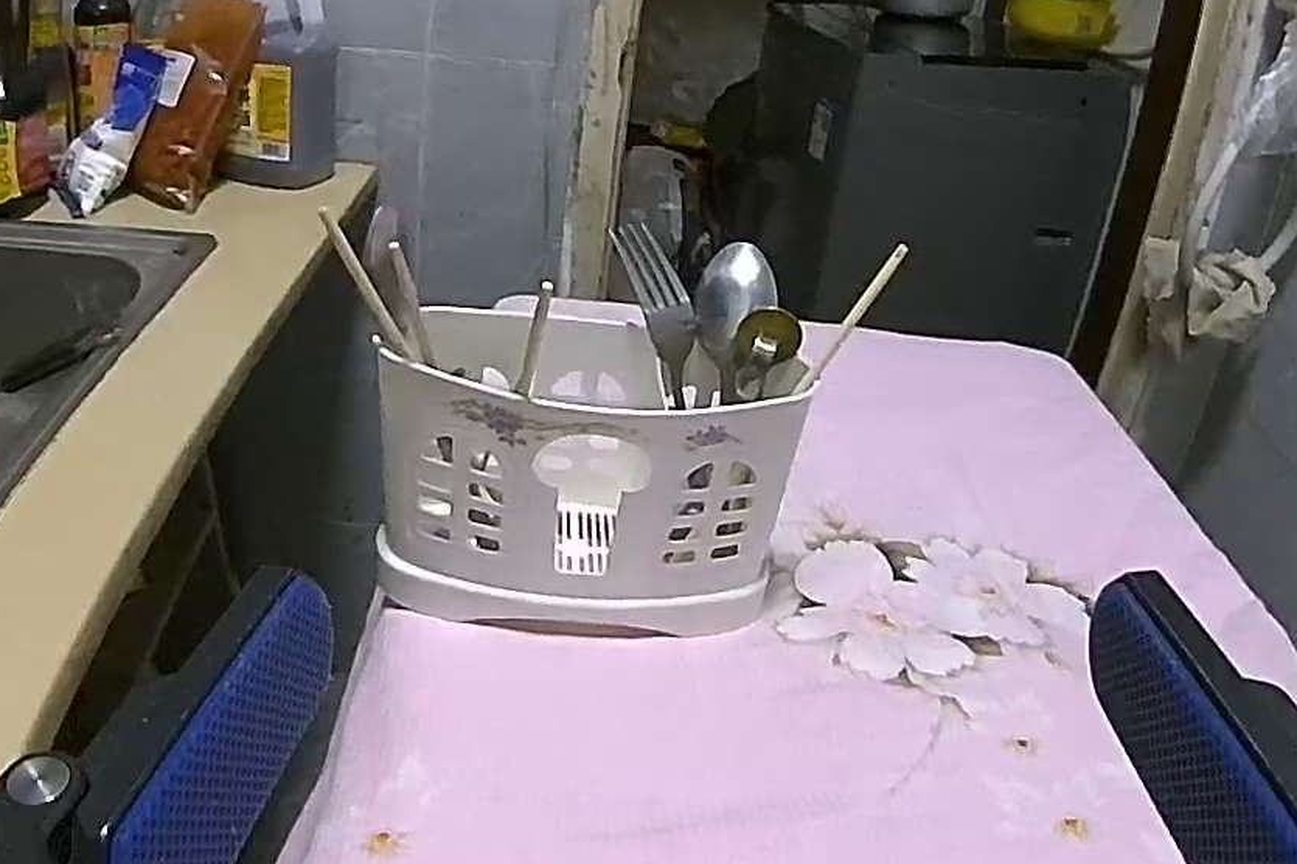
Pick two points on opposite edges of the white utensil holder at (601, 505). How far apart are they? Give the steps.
Actual span: about 17.4 cm
Edge pixels: (383, 457), (786, 482)
Span in the image = sqrt((786 - 383)^2 + (482 - 457)^2) = 404 px
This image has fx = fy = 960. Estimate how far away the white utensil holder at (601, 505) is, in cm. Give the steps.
Depth = focal length * actual span / span in the image = 960 * 17.4 / 404 = 41.3 cm
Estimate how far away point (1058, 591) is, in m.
0.493
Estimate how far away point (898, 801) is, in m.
0.347
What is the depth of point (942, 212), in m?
1.431
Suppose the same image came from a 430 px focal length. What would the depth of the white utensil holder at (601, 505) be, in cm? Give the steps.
Depth = focal length * actual span / span in the image = 430 * 17.4 / 404 = 18.5 cm
